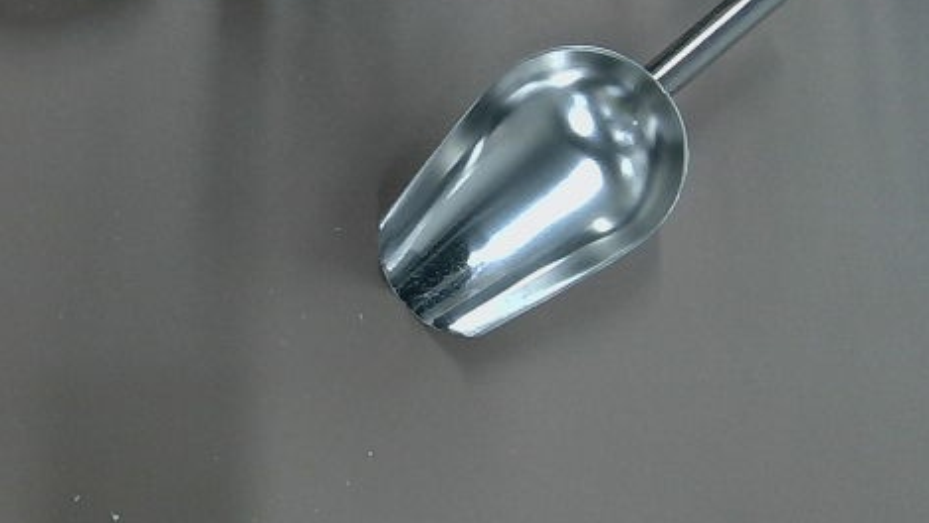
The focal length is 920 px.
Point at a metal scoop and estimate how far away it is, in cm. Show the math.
Position in the image: (559, 169)
Edges: (545, 51), (676, 197)
Size in pixels = √((676 - 545)² + (197 - 51)²) = 196 px
Actual size ≈ 8.7 cm
Distance from the camera = focal length · actual size / size in pixels = 920 · 8.7 / 196 = 40.8 cm
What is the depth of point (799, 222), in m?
0.443
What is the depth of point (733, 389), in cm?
42.8
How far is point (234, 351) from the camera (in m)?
0.428
